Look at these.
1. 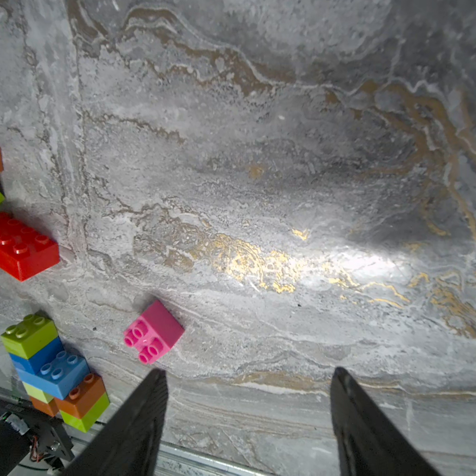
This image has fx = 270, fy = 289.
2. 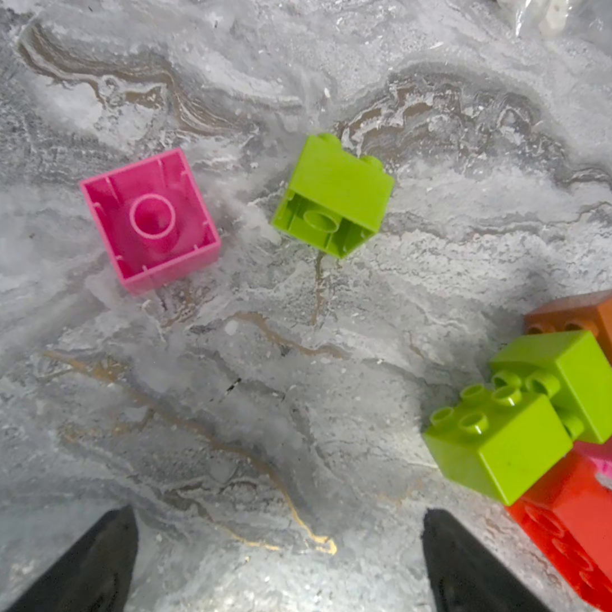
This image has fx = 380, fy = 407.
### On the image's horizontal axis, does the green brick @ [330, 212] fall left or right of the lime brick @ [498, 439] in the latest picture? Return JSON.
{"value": "left"}

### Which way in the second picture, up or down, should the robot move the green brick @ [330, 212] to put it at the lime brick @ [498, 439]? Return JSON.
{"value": "down"}

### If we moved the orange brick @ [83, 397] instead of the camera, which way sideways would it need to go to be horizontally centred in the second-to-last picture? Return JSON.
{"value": "right"}

